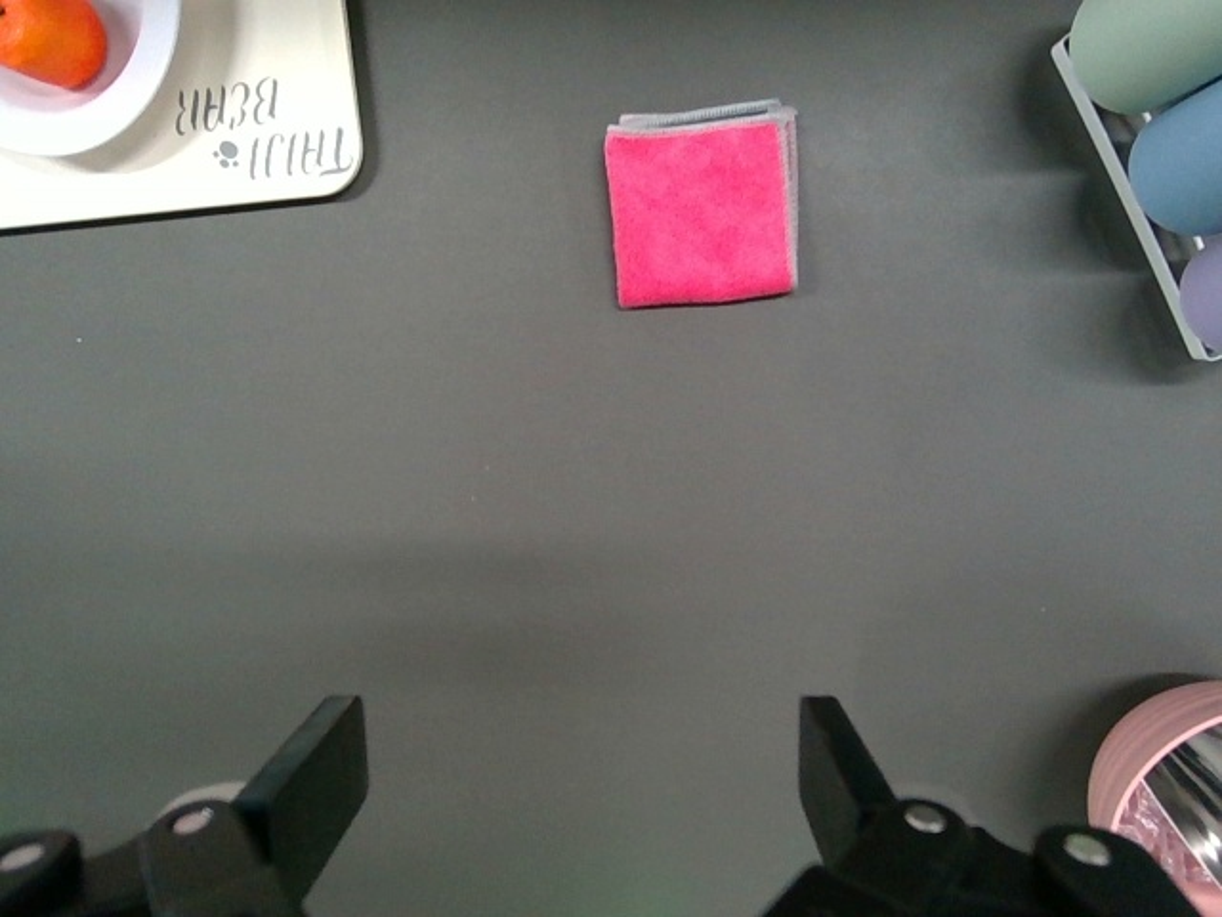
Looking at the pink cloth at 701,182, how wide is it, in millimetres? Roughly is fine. 120
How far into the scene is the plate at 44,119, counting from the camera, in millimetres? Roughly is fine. 547
